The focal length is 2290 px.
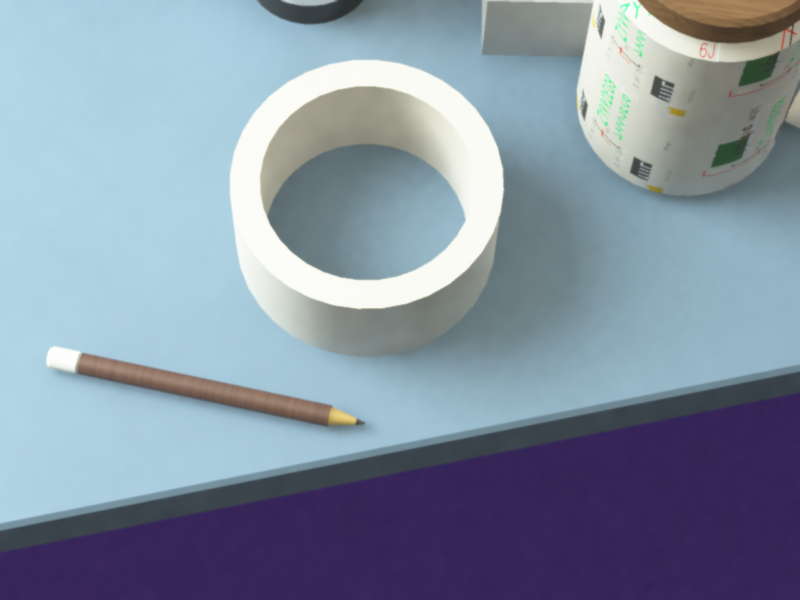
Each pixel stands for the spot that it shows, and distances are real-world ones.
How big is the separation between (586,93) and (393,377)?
127 millimetres

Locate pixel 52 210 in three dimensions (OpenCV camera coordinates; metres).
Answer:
(-0.130, -0.033, 0.856)

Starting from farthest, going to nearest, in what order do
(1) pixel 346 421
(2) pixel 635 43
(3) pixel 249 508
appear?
(3) pixel 249 508 > (1) pixel 346 421 > (2) pixel 635 43

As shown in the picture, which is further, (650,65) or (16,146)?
(16,146)

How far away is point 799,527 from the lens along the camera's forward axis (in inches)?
60.22

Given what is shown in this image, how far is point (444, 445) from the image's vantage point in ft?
2.725

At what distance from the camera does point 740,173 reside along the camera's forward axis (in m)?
0.851

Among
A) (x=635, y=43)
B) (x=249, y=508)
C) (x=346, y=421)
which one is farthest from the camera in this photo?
(x=249, y=508)

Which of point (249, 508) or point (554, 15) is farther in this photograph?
point (249, 508)

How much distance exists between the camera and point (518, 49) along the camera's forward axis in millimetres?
879

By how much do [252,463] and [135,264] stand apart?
8.9 cm

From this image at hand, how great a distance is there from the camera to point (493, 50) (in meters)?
0.880

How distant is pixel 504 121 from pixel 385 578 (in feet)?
2.259

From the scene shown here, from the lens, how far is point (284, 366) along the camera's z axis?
2.738 feet

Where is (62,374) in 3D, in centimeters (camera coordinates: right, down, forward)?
(-12.3, 2.7, 83.2)

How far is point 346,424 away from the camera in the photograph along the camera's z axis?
82.2cm

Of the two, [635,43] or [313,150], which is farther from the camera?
[313,150]

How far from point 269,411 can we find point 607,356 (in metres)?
0.125

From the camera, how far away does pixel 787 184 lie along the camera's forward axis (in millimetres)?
865

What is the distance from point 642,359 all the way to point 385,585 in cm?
70.0

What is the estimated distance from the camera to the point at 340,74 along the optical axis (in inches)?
32.50

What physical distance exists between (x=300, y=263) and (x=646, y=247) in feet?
0.456

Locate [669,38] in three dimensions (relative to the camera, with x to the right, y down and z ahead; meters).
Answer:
(0.089, -0.087, 0.757)
